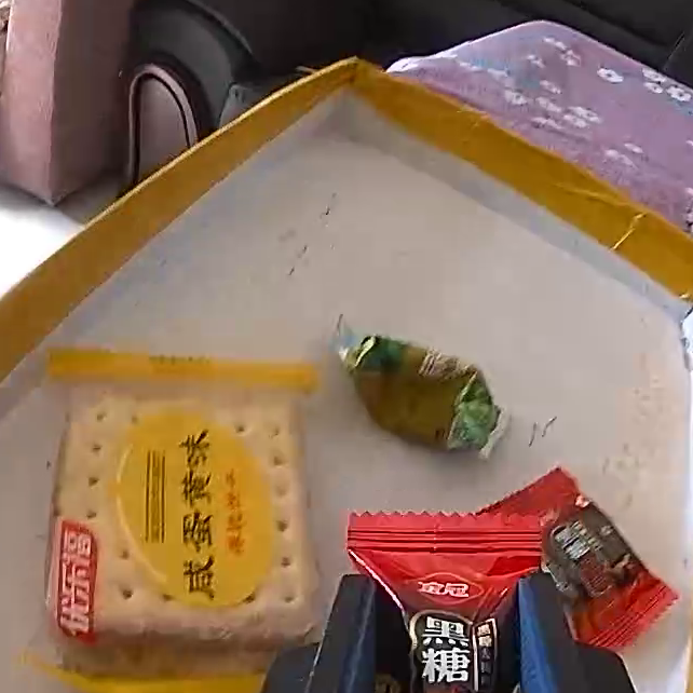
From the camera's view, which side of the biscuit packet seen at (180, 564) faces away from the green packet seen at (432, 398), right or left, so a sideways reach there won't hit the green packet seen at (432, 398)?
=> left
Compared with the left side of the image, does the right side show less or more of the biscuit packet seen at (180, 564)?
=> less
